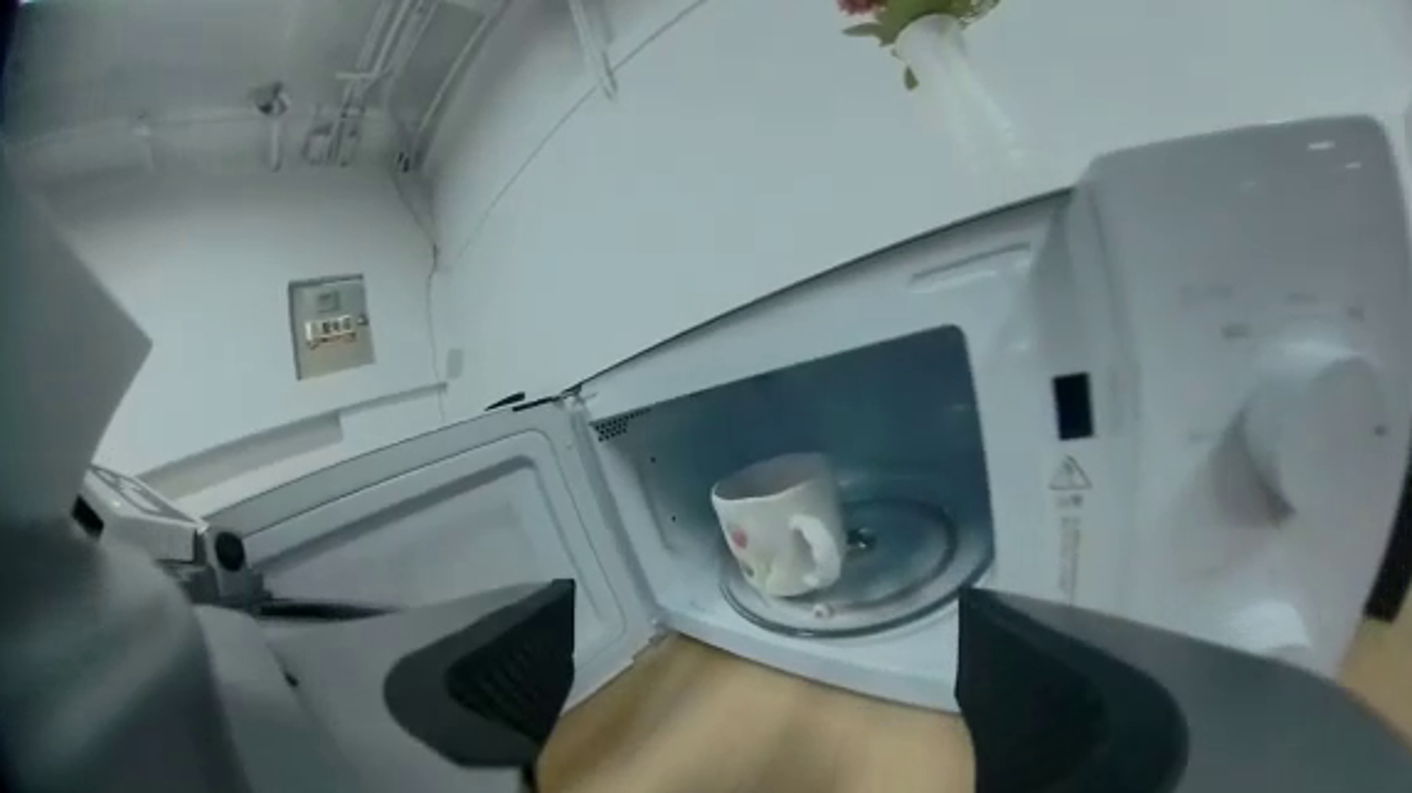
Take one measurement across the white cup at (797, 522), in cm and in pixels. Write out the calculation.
Physical span ≈ 8.8 cm
Edge pixels: (728, 546), (840, 509)
Apparent span = sqrt((840 - 728)^2 + (546 - 509)^2) = 118 px
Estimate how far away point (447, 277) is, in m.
1.809
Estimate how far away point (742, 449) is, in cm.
45.7
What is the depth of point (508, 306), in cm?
153.6
